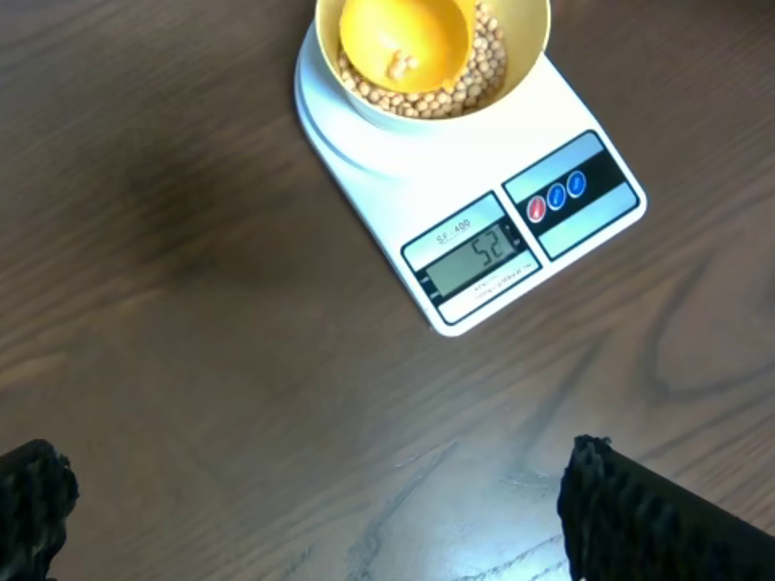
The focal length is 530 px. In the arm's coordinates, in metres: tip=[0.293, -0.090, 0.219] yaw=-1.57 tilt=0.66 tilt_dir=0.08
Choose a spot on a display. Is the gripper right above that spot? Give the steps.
Display: at (486, 249)
Spot straight below the gripper: (339, 423)
Error right in the picture ≈ 0.087 m
Error up in the picture ≈ 0.102 m
Picture right, in the arm's axes = (cos(yaw), sin(yaw)) = (cos(-1.57), sin(-1.57)) = (0.001, -1.000)
Picture up, in the arm's axes = (-sin(yaw), cos(yaw)) = (1.000, 0.001)
Move = error right * picture right + error up * picture up = 0.087 * (0.001, -1.000) + 0.102 * (1.000, 0.001) = (0.102, -0.087) m
Goal = tip + move = (0.293, -0.090) + (0.102, -0.087) = (0.395, -0.177) m
Distance to move = sqrt(0.102^2 + (-0.087)^2) = 0.134 m
Lined up (within 0.02 m)? 0.134 >= 0.02, so no
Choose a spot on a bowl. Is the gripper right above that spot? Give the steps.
Bowl: at (522, 25)
Spot straight below the gripper: (339, 423)
Error right in the picture ≈ 0.100 m
Error up in the picture ≈ 0.216 m
Picture right, in the arm's axes = (cos(yaw), sin(yaw)) = (cos(-1.57), sin(-1.57)) = (0.001, -1.000)
Picture up, in the arm's axes = (-sin(yaw), cos(yaw)) = (1.000, 0.001)
Move = error right * picture right + error up * picture up = 0.100 * (0.001, -1.000) + 0.216 * (1.000, 0.001) = (0.216, -0.100) m
Goal = tip + move = (0.293, -0.090) + (0.216, -0.100) = (0.509, -0.190) m
Distance to move = sqrt(0.216^2 + (-0.100)^2) = 0.238 m
Lined up (within 0.02 m)? 0.238 >= 0.02, so no
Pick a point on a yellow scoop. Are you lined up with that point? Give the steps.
Yellow scoop: at (422, 29)
Spot straight below the gripper: (339, 423)
Error right in the picture ≈ 0.043 m
Error up in the picture ≈ 0.201 m
Picture right, in the arm's axes = (cos(yaw), sin(yaw)) = (cos(-1.57), sin(-1.57)) = (0.001, -1.000)
Picture up, in the arm's axes = (-sin(yaw), cos(yaw)) = (1.000, 0.001)
Move = error right * picture right + error up * picture up = 0.043 * (0.001, -1.000) + 0.201 * (1.000, 0.001) = (0.201, -0.043) m
Goal = tip + move = (0.293, -0.090) + (0.201, -0.043) = (0.494, -0.133) m
Distance to move = sqrt(0.201^2 + (-0.043)^2) = 0.206 m
Lined up (within 0.02 m)? 0.206 >= 0.02, so no
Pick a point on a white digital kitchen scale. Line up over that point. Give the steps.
White digital kitchen scale: at (486, 204)
Spot straight below the gripper: (339, 423)
Error right in the picture ≈ 0.087 m
Error up in the picture ≈ 0.129 m
Picture right, in the arm's axes = (cos(yaw), sin(yaw)) = (cos(-1.57), sin(-1.57)) = (0.001, -1.000)
Picture up, in the arm's axes = (-sin(yaw), cos(yaw)) = (1.000, 0.001)
Move = error right * picture right + error up * picture up = 0.087 * (0.001, -1.000) + 0.129 * (1.000, 0.001) = (0.129, -0.087) m
Goal = tip + move = (0.293, -0.090) + (0.129, -0.087) = (0.422, -0.177) m
Distance to move = sqrt(0.129^2 + (-0.087)^2) = 0.156 m
Lined up to begin with (within 0.02 m)? 0.156 >= 0.02, so no
